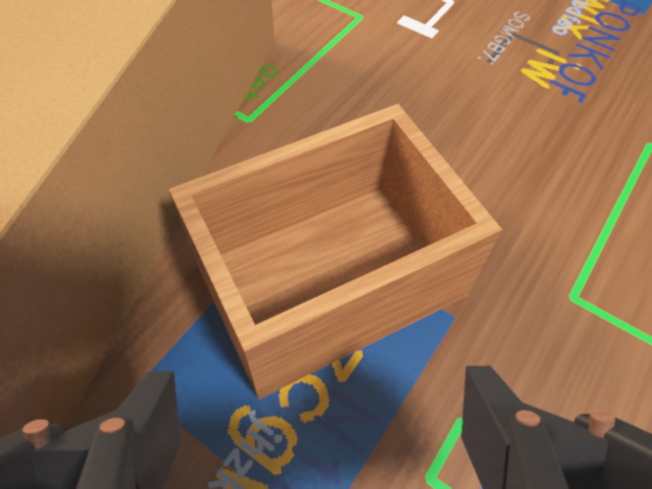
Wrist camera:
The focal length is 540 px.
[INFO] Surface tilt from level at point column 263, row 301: 0°
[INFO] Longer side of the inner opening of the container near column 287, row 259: 8.5 cm
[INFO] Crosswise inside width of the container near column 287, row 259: 5.7 cm
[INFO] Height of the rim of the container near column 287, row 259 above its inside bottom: 4.5 cm
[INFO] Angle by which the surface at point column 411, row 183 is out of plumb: 0°
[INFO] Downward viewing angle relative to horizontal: 58°
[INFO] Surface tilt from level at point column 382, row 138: 90°
